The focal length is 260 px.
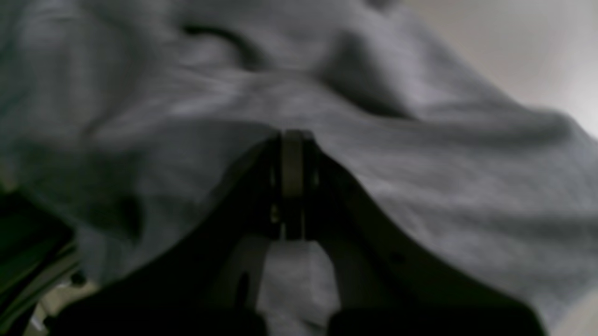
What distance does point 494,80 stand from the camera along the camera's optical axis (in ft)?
0.45

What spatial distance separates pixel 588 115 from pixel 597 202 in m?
0.05

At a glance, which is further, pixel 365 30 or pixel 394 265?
pixel 365 30

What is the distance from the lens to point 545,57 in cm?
13.3

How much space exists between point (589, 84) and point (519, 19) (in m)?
0.05

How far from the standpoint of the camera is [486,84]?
135mm

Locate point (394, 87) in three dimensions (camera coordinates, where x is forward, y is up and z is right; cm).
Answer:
(12.6, 4.0, 4.7)

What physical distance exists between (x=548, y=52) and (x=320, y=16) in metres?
0.12

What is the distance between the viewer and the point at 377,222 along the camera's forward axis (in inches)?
2.67

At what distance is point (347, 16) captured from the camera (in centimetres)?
12.9

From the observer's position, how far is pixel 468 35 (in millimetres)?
133

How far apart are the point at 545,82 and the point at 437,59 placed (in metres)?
0.06

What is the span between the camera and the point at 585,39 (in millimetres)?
130

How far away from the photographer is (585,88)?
5.35 inches

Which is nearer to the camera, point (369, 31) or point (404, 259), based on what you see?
point (404, 259)

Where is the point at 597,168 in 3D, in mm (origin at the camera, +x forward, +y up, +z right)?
(137, 0, 163)

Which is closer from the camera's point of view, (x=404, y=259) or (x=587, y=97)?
(x=404, y=259)

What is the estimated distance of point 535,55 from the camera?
133 mm

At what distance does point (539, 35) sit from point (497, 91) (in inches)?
1.35

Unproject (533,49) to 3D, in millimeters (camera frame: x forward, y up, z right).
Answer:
(133, 63, 123)

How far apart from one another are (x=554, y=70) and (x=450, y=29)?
0.06 m
